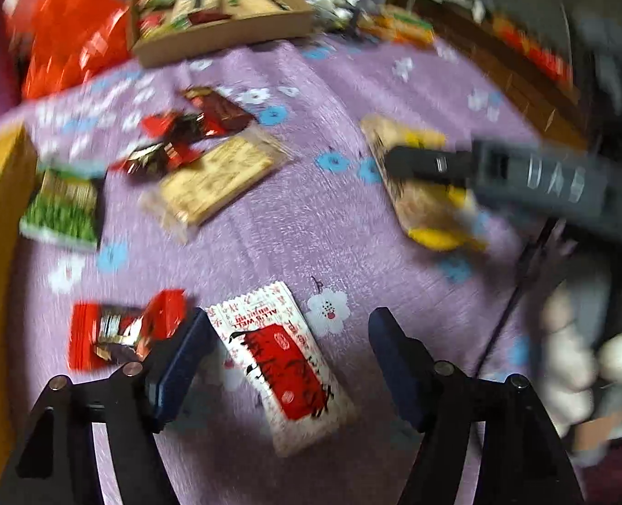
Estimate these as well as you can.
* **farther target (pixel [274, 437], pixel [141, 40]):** pixel [141, 40]
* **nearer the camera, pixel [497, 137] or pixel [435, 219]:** pixel [435, 219]
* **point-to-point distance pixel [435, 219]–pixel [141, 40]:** 331 millimeters
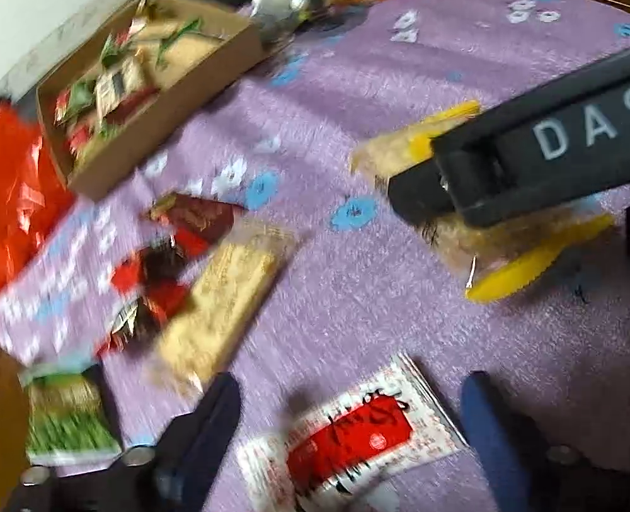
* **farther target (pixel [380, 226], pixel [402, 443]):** pixel [380, 226]
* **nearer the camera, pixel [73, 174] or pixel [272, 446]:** pixel [272, 446]
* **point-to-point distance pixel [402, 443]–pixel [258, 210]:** 144 millimeters
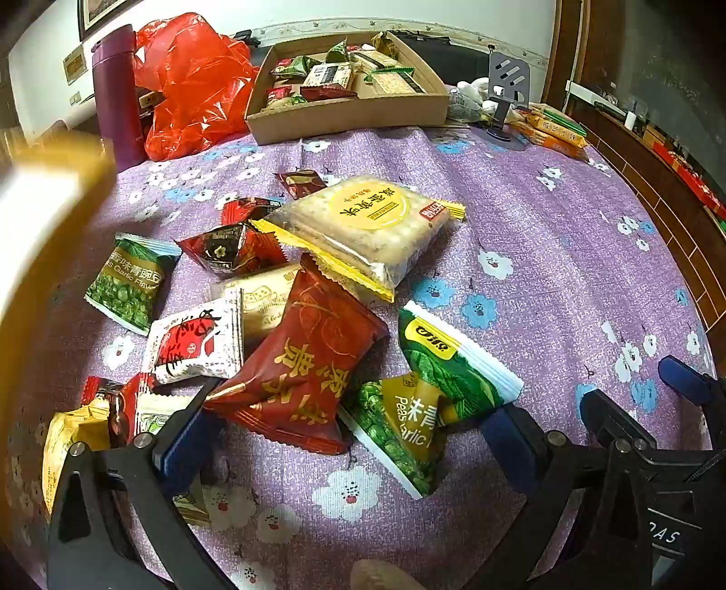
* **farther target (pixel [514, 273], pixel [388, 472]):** pixel [514, 273]
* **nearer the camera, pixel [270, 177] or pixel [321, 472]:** pixel [321, 472]
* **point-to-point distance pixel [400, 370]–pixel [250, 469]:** 77 millimeters
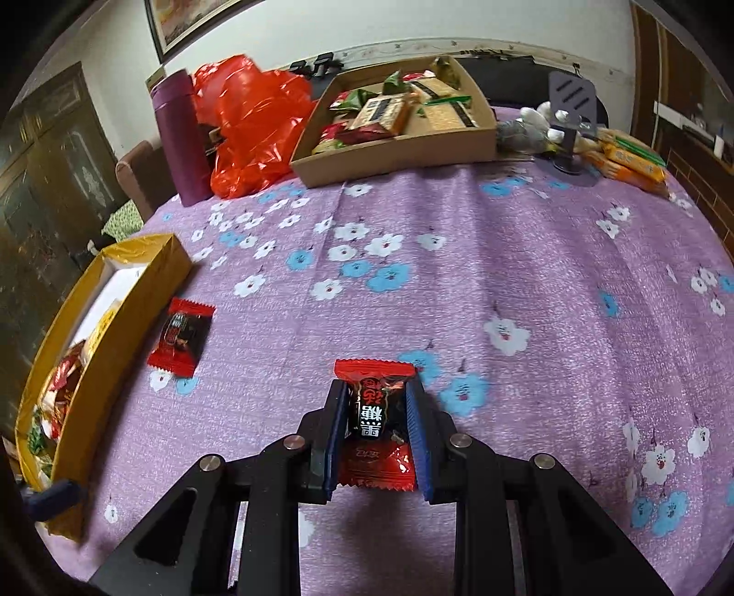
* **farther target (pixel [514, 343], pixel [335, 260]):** pixel [335, 260]
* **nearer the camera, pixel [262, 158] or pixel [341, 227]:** pixel [341, 227]
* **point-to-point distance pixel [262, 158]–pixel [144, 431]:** 328 millimeters
